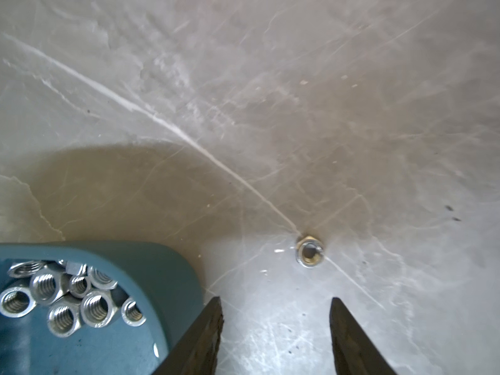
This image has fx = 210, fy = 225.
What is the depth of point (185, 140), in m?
0.16
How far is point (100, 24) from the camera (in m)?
0.17
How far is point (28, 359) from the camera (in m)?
0.16
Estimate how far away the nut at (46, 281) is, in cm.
14.4
